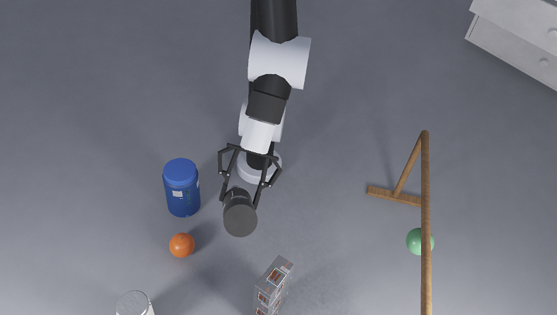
please estimate depth for pixel (416,308)
Measure in cm.
Answer: About 99.2cm.
please estimate depth for pixel (141,212)
Measure in cm.
Answer: About 110.8cm.
please estimate depth for the bottle near (238,212)
Measure in cm.
Answer: About 73.8cm.
please estimate depth for the jar near (181,187)
Measure in cm.
Answer: About 101.2cm.
